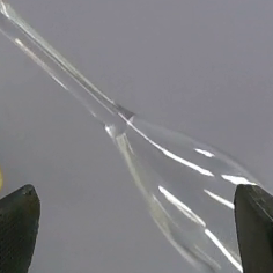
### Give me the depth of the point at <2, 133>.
approximately 796 millimetres

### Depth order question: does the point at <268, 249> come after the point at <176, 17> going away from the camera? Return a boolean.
false

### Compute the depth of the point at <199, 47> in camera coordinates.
approximately 673 millimetres

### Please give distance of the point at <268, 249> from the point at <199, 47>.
approximately 595 millimetres

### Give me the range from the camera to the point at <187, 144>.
approximately 671 millimetres

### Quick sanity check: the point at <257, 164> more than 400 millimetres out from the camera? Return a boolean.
true

